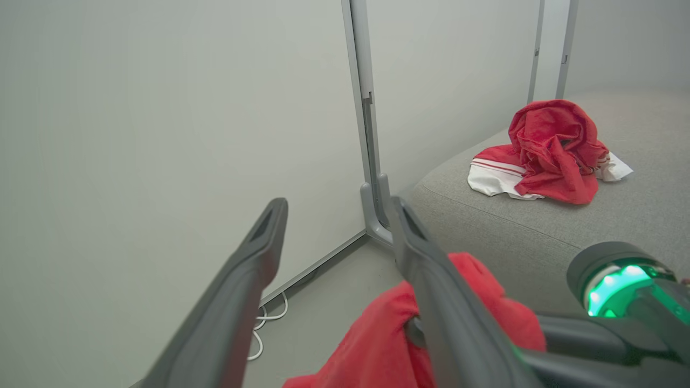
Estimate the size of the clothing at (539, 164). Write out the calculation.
Real span ~ 16.8 cm
Endpoints: (510, 127), (571, 203)
Span in the image = sqrt((571 - 510)**2 + (203 - 127)**2) = 97 px
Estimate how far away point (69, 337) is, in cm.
45.6
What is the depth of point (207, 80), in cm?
49.2
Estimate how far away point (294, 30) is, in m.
0.566
